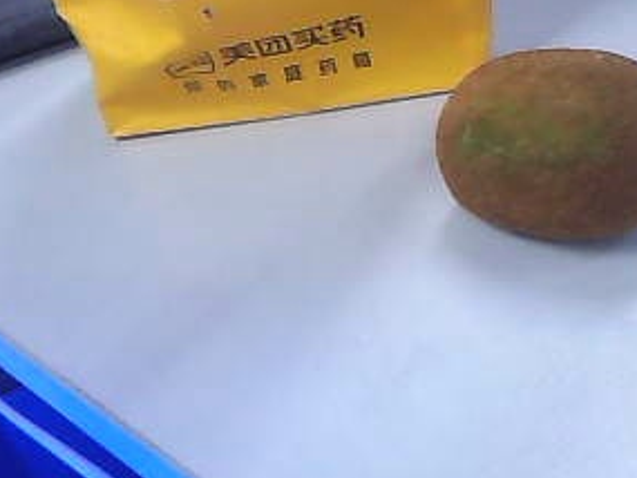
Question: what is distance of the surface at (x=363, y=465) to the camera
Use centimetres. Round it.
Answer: approximately 27 cm

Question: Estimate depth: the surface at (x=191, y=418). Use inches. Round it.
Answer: approximately 12 in

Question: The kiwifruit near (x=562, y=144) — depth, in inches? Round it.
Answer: approximately 11 in

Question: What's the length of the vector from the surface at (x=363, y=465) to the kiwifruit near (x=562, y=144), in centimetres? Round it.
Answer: approximately 10 cm

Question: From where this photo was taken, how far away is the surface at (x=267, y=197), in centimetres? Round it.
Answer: approximately 36 cm

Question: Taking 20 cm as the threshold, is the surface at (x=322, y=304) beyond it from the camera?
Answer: yep

